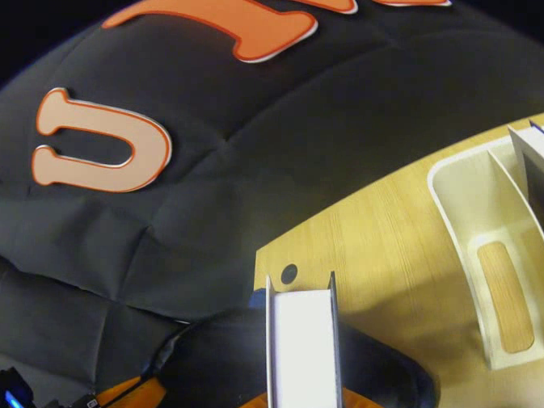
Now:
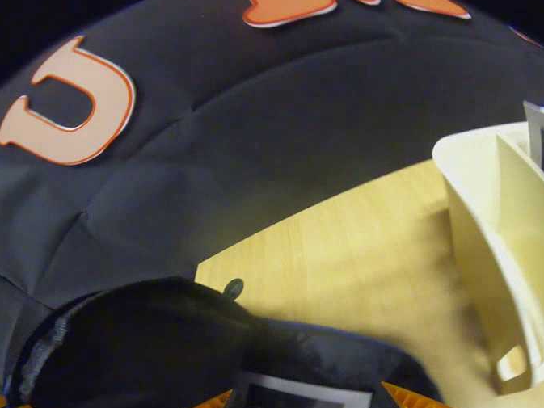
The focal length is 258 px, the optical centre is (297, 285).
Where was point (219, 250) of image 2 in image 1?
[273, 238]
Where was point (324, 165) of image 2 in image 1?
[351, 164]
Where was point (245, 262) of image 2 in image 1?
[296, 249]
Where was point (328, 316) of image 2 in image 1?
[366, 293]
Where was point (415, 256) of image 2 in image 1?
[432, 237]
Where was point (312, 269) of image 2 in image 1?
[352, 254]
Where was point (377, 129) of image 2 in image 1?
[391, 129]
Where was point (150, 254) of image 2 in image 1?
[213, 248]
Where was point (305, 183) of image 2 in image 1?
[338, 180]
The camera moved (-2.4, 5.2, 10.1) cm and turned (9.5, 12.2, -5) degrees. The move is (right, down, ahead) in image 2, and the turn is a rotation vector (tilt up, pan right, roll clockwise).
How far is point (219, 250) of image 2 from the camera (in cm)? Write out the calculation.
In image 1: (273, 238)
Lens distortion: too large to triangulate
Depth: about 59.9 cm
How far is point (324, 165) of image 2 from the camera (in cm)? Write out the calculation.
In image 1: (351, 164)
Lens distortion: too large to triangulate
Depth: about 40.5 cm
